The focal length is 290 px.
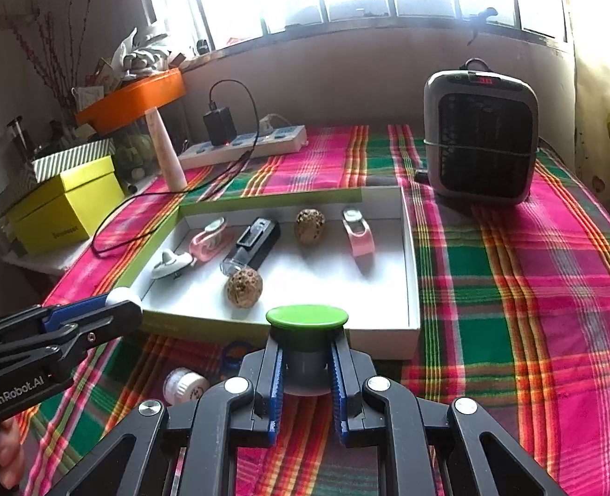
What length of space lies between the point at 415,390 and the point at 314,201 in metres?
0.184

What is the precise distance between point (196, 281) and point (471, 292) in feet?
0.756

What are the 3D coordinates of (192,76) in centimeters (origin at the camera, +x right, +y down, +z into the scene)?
(-27.3, -41.9, 56.8)

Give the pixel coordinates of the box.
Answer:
(407, 271)

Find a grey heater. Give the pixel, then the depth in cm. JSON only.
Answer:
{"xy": [481, 136], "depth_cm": 20.9}

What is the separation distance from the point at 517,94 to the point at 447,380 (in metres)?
0.240

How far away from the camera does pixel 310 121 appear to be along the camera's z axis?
588 mm

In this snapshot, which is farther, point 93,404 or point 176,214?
point 176,214

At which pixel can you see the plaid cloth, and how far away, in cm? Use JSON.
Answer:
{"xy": [537, 294], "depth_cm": 16.1}

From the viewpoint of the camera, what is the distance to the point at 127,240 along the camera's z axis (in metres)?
0.345

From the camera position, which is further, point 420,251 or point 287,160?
point 287,160

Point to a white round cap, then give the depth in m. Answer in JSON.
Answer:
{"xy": [185, 387], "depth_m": 0.141}

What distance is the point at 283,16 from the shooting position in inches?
18.67

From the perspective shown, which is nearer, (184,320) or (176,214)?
(184,320)

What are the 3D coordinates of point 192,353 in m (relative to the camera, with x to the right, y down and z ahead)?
(-0.083, 0.077, 0.189)

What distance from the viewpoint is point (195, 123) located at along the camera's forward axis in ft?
2.106

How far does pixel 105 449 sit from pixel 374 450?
128 millimetres

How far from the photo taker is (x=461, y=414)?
0.196ft

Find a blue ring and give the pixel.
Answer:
(231, 355)

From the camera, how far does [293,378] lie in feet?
0.325

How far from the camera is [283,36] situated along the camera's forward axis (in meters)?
0.486

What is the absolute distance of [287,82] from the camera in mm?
546
